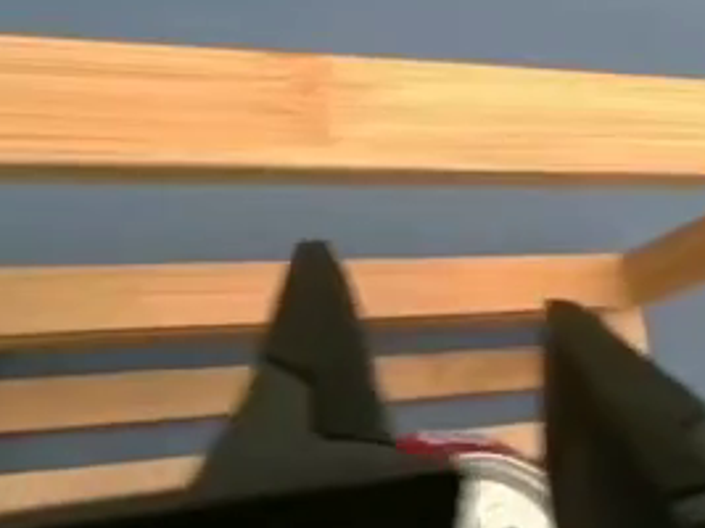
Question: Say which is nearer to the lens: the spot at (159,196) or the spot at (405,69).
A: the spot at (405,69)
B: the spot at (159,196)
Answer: A: the spot at (405,69)

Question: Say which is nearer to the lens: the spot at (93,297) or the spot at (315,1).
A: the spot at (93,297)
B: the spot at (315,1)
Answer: A: the spot at (93,297)

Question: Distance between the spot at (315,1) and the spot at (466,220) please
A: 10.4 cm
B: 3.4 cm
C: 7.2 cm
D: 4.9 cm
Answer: A: 10.4 cm

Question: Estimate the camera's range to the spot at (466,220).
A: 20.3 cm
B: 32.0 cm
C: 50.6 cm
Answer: B: 32.0 cm

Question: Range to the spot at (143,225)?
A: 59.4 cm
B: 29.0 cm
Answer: B: 29.0 cm

